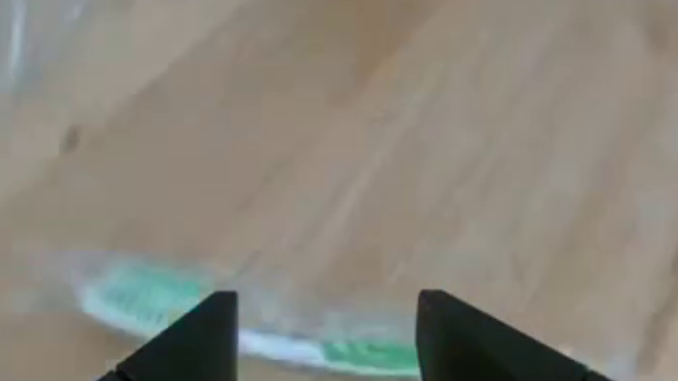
As seen in the photo, which lies farther from the camera: point (383, 335) or point (557, 299)? Answer: point (557, 299)
What's the depth to point (104, 338)? No need to be exact. Answer: 15 cm
Is point (241, 98) further back in the scene than point (63, 292)? Return a boolean. Answer: true
